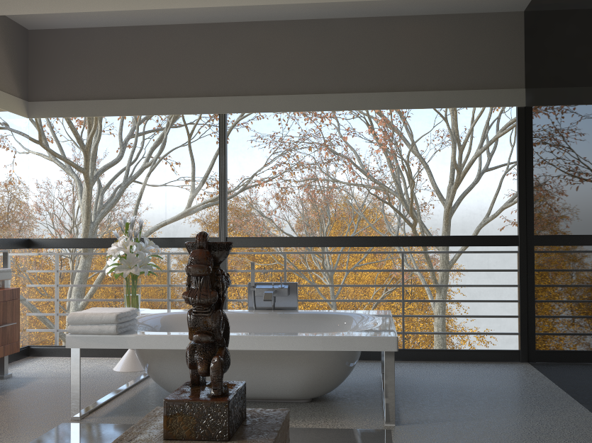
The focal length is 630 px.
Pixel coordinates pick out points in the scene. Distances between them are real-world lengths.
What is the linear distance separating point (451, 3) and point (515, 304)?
11.9 ft

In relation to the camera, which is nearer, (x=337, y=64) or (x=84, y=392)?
(x=84, y=392)

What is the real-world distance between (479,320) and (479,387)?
268 centimetres

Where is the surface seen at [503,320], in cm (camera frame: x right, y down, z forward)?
(234, 113, 704)

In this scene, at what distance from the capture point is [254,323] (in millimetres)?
4768

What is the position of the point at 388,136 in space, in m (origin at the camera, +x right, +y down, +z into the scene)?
(2.23, -2.05, 15.06)

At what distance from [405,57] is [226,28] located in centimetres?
161

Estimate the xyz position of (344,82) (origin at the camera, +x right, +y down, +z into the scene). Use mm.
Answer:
(422, -1218, 5499)

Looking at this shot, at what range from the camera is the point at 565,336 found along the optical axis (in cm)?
423

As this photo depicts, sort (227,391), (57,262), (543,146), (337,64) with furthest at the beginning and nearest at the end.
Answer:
(57,262) > (337,64) > (543,146) > (227,391)

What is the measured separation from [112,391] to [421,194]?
4188 mm

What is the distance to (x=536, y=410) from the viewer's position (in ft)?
12.4

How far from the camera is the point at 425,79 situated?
17.8 feet

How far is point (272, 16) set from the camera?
18.0ft

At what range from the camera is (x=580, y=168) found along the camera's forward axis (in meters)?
3.91

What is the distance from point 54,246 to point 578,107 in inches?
178

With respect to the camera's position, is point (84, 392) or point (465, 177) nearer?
point (84, 392)

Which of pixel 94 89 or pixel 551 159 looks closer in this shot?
pixel 551 159

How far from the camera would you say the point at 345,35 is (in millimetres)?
5510

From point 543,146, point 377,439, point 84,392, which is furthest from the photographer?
point 543,146

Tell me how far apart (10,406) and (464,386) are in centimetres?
304

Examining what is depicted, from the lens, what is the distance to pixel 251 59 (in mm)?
5602

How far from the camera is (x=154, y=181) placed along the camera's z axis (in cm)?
770
